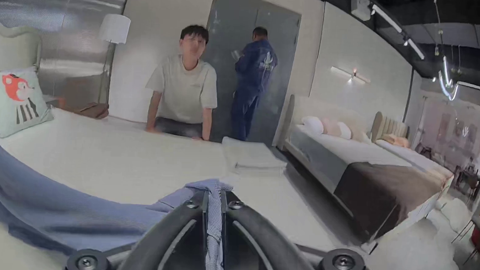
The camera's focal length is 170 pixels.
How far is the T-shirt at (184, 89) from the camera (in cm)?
119.0
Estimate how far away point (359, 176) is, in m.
1.079
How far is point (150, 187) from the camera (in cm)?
54.3
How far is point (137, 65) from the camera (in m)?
2.313
